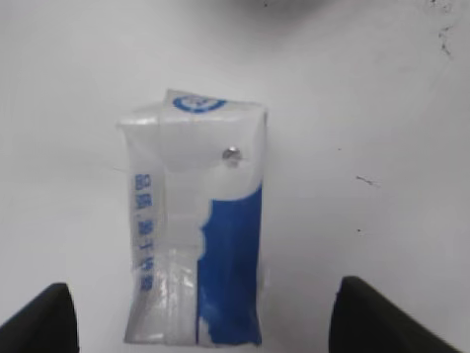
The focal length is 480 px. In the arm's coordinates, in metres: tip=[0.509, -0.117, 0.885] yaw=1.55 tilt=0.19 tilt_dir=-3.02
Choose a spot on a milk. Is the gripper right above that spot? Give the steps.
Milk: pixel (194, 222)
Going straight down, the gripper lands at: (205, 321)
Offset right in the picture ≈ -0.003 m
Offset up in the picture ≈ 0.025 m
Picture right, in the arm's axes = (cos(yaw), sin(yaw)) = (cos(1.55), sin(1.55)) = (0.021, 1.000)
Picture up, in the arm's axes = (-sin(yaw), cos(yaw)) = (-1.000, 0.021)
Move = offset right × picture right + offset up × picture up = -0.003 × (0.021, 1.000) + 0.025 × (-1.000, 0.021) = (-0.025, -0.002) m
Target = tip + move = (0.509, -0.117) + (-0.025, -0.002) = (0.484, -0.119) m
Distance to move = √((-0.025)² + (-0.002)²) = 0.025 m
Lined up (within 0.02 m)? 0.025 ≥ 0.02, so no
